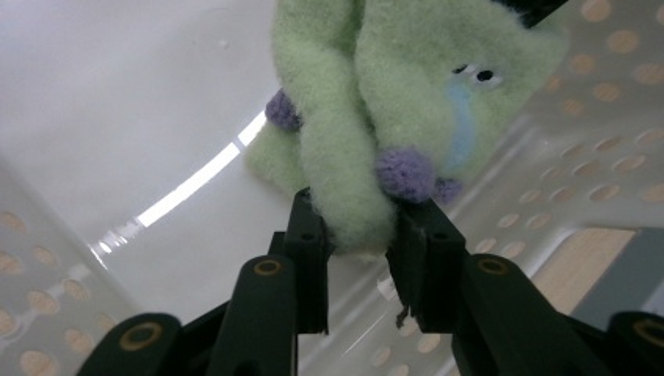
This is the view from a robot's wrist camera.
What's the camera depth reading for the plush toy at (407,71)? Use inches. 3.1 inches
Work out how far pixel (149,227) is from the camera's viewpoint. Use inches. 5.4 inches
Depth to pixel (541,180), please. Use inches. 6.6 inches
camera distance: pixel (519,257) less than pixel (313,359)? nope
